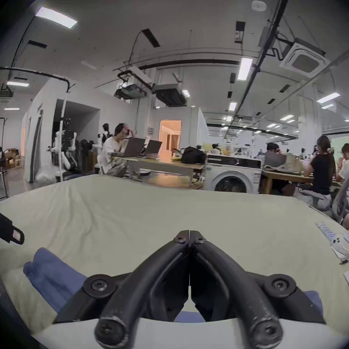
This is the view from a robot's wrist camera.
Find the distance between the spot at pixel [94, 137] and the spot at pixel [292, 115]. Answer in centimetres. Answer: About 922cm
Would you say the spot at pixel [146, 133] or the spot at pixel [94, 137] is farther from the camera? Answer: The spot at pixel [146, 133]
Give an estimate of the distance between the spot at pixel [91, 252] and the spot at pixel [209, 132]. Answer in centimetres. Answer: About 830cm
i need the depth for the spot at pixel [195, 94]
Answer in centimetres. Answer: About 696cm
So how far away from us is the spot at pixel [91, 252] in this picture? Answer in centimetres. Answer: About 28cm
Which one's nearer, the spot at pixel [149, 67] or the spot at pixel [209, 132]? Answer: The spot at pixel [149, 67]
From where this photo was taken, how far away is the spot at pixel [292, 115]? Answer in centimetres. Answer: About 438cm
